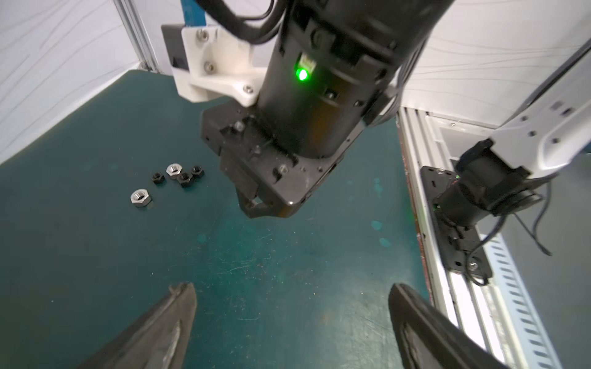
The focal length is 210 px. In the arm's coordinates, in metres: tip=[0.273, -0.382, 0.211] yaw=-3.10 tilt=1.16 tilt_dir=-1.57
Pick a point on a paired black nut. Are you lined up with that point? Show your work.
Paired black nut: pixel (198, 172)
Going straight down, the gripper lands at: (278, 334)
Error right in the picture ≈ -0.152 m
Error up in the picture ≈ 0.221 m
Picture right, in the arm's axes = (cos(yaw), sin(yaw)) = (cos(-3.10), sin(-3.10)) = (-0.999, -0.042)
Picture up, in the arm's axes = (-sin(yaw), cos(yaw)) = (0.042, -0.999)
Move = error right × picture right + error up × picture up = -0.152 × (-0.999, -0.042) + 0.221 × (0.042, -0.999) = (0.161, -0.214) m
Target = tip + move = (0.273, -0.382) + (0.161, -0.214) = (0.434, -0.596) m
Length of the move = √(0.161² + (-0.214)²) = 0.268 m
Lined up (within 0.02 m)? 0.268 ≥ 0.02, so no
